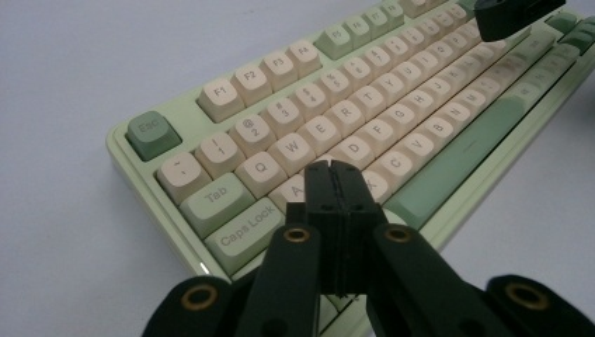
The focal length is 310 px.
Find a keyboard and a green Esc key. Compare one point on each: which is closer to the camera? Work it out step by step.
Keyboard: at (411, 101), depth ≈ 17.2 cm
Green Esc key: at (152, 135), depth ≈ 13.5 cm
Depths: 13.5 < 17.2
Answer: green Esc key
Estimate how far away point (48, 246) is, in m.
0.14
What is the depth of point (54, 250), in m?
0.14
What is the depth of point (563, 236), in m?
0.17
